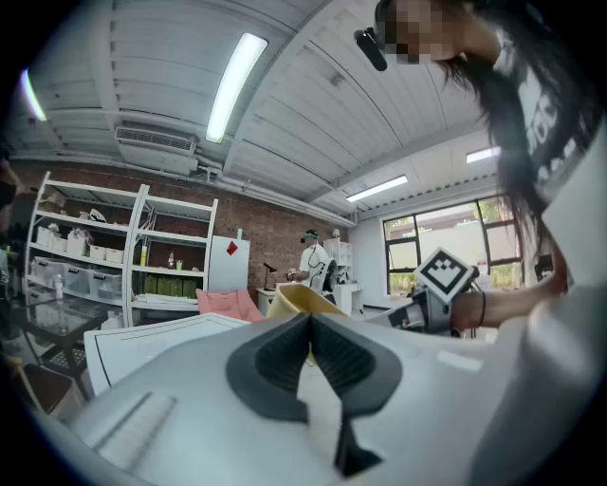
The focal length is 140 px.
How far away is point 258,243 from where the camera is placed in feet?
9.080

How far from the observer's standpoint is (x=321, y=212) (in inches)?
136.66

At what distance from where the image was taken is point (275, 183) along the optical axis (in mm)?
2930

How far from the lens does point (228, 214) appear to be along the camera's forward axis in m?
2.443

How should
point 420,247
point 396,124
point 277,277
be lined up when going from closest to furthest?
point 396,124
point 277,277
point 420,247

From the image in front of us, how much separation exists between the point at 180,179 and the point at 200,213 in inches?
38.36

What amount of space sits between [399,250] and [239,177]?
15.042 ft

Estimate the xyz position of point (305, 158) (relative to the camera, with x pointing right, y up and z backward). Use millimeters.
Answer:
(-20, 1441, -2212)

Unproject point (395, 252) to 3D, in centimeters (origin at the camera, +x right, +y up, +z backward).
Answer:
(264.7, -27.3, -390.6)

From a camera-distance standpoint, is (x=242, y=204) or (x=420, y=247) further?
(x=420, y=247)

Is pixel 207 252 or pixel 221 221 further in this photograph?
pixel 221 221

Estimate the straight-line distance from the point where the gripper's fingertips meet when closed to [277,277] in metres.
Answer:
2.966

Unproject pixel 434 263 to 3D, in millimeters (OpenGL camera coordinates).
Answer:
(185, -30, -165)

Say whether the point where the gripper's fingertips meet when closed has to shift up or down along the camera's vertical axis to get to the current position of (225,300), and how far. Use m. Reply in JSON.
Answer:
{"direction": "down", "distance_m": 0.623}

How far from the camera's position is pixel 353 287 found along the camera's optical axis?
3552mm

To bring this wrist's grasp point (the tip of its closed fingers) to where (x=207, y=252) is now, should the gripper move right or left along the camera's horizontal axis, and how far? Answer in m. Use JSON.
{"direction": "left", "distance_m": 1.271}

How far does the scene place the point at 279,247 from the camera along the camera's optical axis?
3.063m

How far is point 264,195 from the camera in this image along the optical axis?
2.660 metres

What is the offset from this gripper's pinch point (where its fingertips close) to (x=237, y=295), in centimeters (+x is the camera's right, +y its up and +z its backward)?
(-88.8, -61.6, -153.6)

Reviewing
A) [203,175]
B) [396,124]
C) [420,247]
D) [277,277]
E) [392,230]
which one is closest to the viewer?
[396,124]

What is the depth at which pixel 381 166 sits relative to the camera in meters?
2.076

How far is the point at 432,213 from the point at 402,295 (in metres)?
2.509

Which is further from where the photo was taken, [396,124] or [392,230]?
[392,230]

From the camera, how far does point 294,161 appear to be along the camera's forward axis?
2.303 m

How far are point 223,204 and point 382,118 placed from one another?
2.887m

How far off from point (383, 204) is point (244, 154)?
380.2 centimetres

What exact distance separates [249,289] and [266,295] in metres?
0.531
